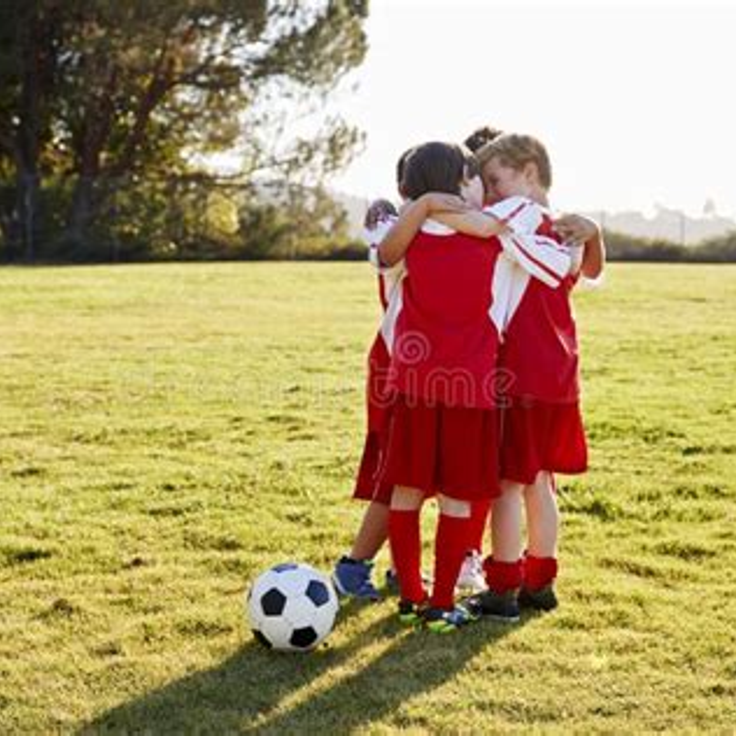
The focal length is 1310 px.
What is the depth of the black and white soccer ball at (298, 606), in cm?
380.7
